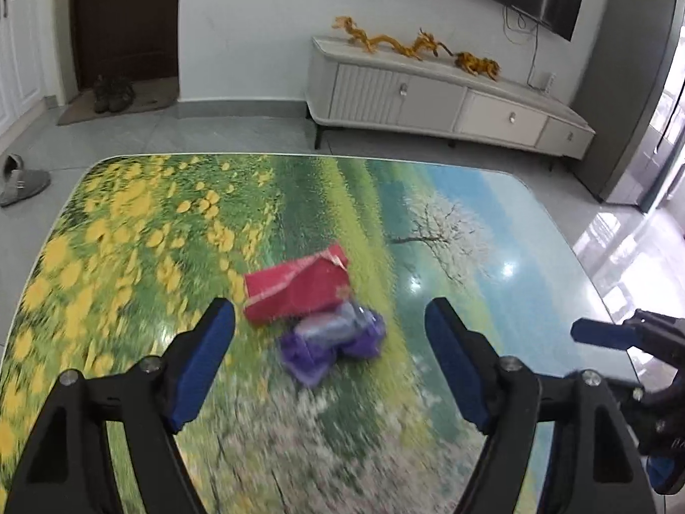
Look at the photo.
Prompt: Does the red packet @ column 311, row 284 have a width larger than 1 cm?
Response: yes

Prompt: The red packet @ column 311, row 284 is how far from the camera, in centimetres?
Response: approx. 18.2 cm

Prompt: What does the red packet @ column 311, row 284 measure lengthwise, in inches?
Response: approx. 2.6 in

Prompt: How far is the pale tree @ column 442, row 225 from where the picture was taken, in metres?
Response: approx. 0.294 m

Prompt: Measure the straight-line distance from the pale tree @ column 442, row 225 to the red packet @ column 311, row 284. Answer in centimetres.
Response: approx. 16.9 cm

